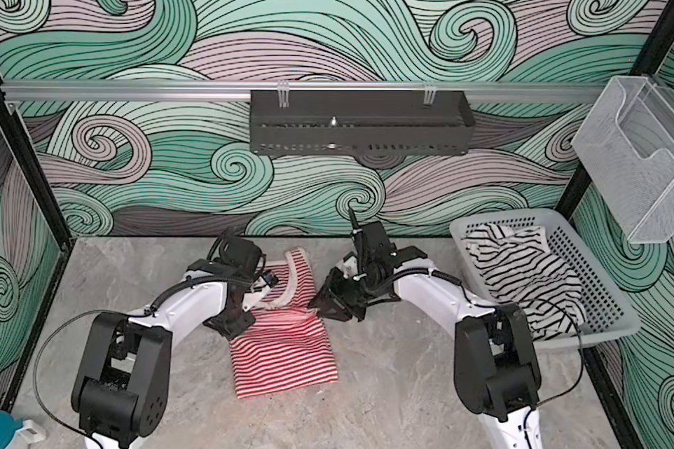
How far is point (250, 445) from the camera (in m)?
0.904
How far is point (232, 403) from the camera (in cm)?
96.1
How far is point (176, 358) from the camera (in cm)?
102.3
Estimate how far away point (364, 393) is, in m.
0.975
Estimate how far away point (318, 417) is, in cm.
94.3
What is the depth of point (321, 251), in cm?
122.0
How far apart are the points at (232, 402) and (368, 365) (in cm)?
27.6
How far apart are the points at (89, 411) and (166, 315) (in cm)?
13.7
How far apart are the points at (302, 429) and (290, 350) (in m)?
0.150
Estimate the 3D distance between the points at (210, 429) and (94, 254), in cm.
53.7
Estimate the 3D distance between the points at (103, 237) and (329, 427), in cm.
72.3
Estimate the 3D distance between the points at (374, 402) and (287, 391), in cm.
16.5
